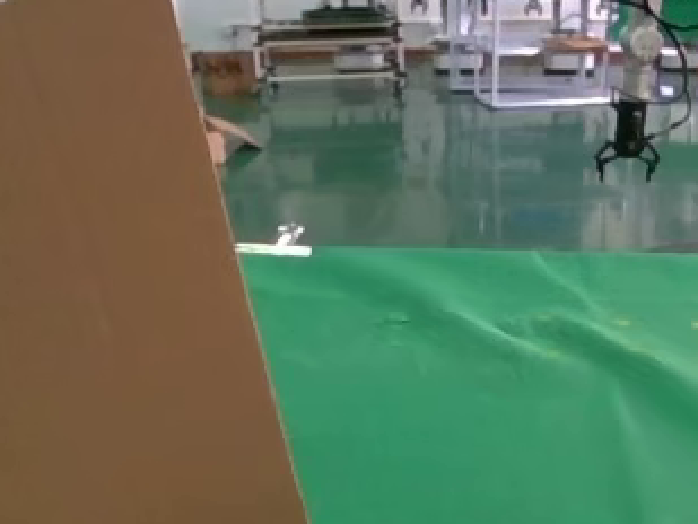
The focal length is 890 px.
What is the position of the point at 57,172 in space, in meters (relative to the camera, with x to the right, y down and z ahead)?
(-0.097, -0.030, 0.317)

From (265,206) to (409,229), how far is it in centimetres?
62.4

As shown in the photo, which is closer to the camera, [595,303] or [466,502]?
[466,502]

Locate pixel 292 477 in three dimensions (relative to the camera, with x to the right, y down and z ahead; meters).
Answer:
(-0.022, 0.089, 0.365)

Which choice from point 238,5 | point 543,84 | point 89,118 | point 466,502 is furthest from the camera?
point 238,5

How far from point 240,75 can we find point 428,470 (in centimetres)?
553.0

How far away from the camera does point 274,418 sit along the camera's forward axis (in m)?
0.36

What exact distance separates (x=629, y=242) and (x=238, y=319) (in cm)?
284.5

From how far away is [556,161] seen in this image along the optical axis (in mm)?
3993

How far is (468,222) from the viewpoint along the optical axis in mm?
3286

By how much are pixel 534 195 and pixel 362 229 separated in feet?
2.56

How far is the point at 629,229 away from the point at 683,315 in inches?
102.47

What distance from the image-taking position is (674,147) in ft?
13.63

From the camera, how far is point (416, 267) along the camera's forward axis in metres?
0.77

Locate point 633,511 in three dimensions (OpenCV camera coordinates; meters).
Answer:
(0.144, 0.127, 0.428)

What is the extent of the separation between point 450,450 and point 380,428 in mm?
49

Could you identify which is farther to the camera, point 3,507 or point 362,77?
point 362,77

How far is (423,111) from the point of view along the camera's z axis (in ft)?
16.56

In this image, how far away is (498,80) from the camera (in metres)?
5.22

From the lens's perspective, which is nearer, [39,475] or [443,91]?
[39,475]

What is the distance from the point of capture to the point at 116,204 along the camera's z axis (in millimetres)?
324

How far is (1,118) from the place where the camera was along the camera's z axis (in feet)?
1.01

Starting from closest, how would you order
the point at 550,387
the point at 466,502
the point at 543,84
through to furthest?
1. the point at 466,502
2. the point at 550,387
3. the point at 543,84
